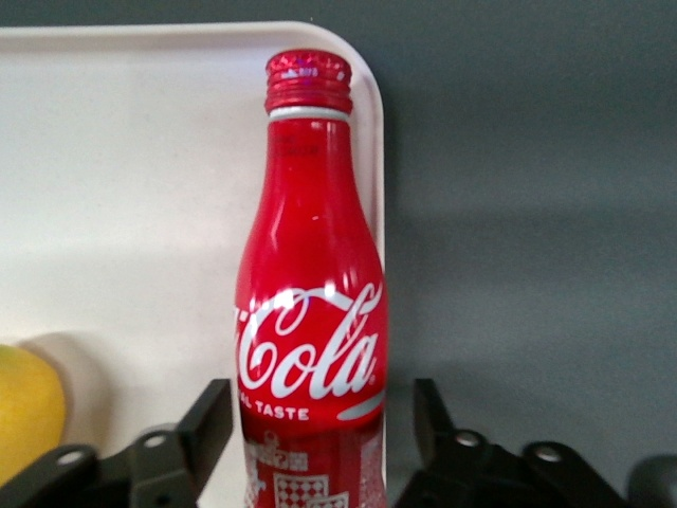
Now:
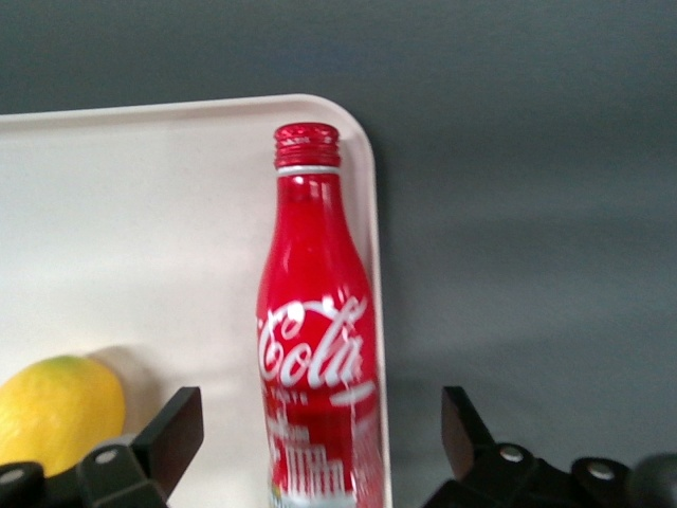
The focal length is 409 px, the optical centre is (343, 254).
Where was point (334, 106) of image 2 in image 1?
[338, 40]
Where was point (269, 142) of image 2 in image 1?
[254, 83]
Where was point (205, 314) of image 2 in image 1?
[167, 299]
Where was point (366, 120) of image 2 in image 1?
[375, 60]
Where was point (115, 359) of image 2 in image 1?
[56, 349]
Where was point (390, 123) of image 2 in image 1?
[407, 67]
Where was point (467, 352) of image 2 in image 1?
[487, 357]
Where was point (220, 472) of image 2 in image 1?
hidden
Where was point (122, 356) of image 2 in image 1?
[64, 345]
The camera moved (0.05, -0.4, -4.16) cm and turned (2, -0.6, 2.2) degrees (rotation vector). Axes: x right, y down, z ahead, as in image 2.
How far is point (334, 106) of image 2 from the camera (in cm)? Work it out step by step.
Match in image 1: (338, 40)
Lens distortion: small
With the camera's turn undone = (338, 40) rotated by (-2, 0.6, -2.2) degrees = (335, 58)
Shift in y = 58 - 106 = -48 px
Pixels from centre = 58 - 254 = -196 px
Depth = (focal length * move down - pixels from centre * move ahead) / shift = (409 * (-0.4) - (-196) * (-4.16)) / (-48) = (-163.6 - 815.36) / (-48) = -978.96 / (-48) = 20.4 cm
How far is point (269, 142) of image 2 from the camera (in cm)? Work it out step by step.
Match in image 1: (254, 83)
Lens distortion: small
With the camera's turn undone = (254, 83) rotated by (-2, 0.6, -2.2) degrees = (254, 103)
Shift in y = 103 - 142 = -39 px
Pixels from centre = 103 - 254 = -151 px
Depth = (focal length * move down - pixels from centre * move ahead) / shift = (409 * (-0.4) - (-151) * (-4.16)) / (-39) = (-163.6 - 628.16) / (-39) = -791.76 / (-39) = 20.3 cm
